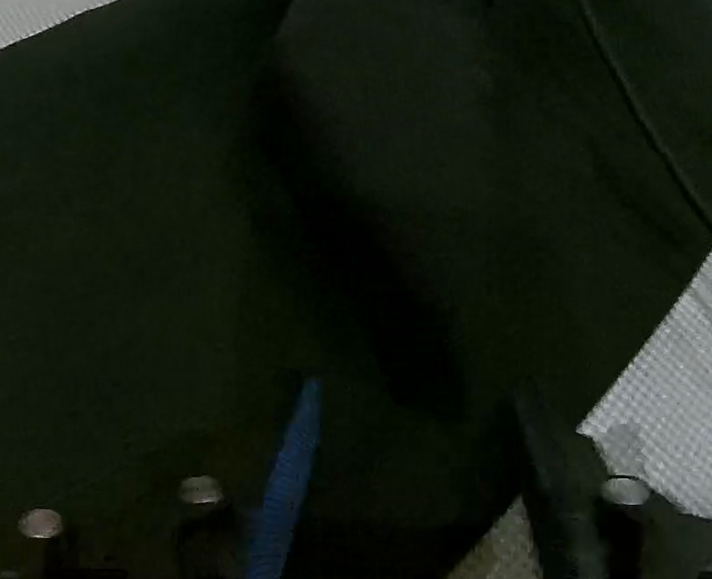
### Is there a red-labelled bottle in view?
No, there is no bottle in view.

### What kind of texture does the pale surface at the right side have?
A fine woven, grid-like texture

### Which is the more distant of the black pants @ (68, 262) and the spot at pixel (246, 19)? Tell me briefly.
Probably the spot at pixel (246, 19).

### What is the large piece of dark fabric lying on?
A pale textured surface

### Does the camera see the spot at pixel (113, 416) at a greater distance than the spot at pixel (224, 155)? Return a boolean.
False

